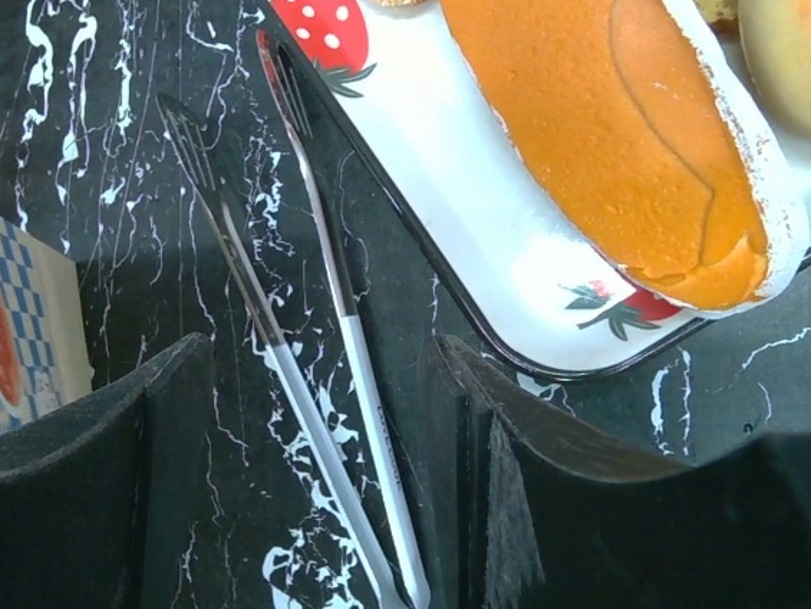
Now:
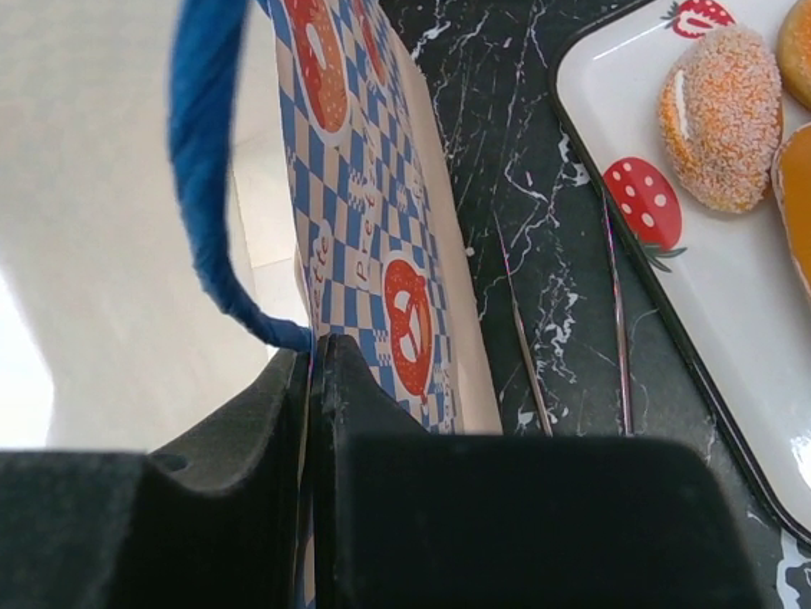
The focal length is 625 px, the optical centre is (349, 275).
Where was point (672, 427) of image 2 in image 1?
[394, 274]
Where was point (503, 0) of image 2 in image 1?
out of view
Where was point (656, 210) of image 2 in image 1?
[339, 26]
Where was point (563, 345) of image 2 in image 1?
[275, 215]
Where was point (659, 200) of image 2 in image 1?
[341, 13]
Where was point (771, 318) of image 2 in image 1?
[472, 121]
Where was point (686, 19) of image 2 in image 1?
out of view
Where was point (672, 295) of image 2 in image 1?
[365, 123]
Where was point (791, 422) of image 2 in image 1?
[507, 239]
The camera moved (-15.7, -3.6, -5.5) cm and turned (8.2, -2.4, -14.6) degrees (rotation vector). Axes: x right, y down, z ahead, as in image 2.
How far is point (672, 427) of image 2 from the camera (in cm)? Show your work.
Same point in image 1: (394, 274)
Lens distortion: small
Corrected for the turn = (394, 274) rotated by (-8.2, 2.4, 14.6) degrees = (408, 378)
Disparity in x = 408 - 672 = -264 px
Pixels from centre = 408 - 349 = 59 px
Depth = (focal length * move right - pixels from centre * move ahead) / disparity = (625 * (-15.7) - 59 * (-5.5)) / (-264) = (-9812.5 - (-324.5)) / (-264) = -9488 / (-264) = 35.9 cm
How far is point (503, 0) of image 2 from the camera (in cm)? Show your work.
Same point in image 1: out of view, so can't triangulate
Estimated depth ~ 47.9 cm
